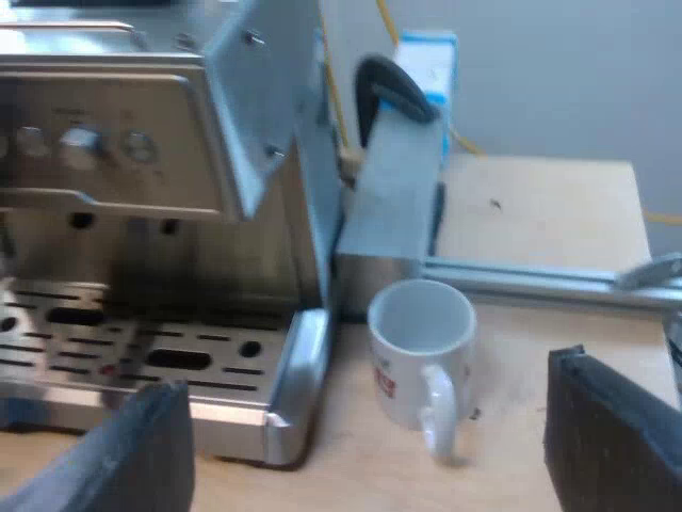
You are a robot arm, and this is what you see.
Looking at the picture, would you say the handle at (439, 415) is left or right of the espresso machine at (172, 186)?
Answer: right
Compared with the mug, is the drip tray at (79, 349) further right or left in the photo?
Answer: left
Does the mug have a width larger than 5.1 inches?
Answer: no
If you start at the espresso machine at (172, 186) and move toward the drip tray at (79, 349) in the picture, do you go down or up?
Answer: down
Does the espresso machine at (172, 186) lie closer to the camera than the mug, or farther from it?
Answer: closer
If the robot picked up the espresso machine at (172, 186) and carried it to the drip tray at (79, 349), would that object end up farther from the camera or closer to it than where it started?
Answer: farther
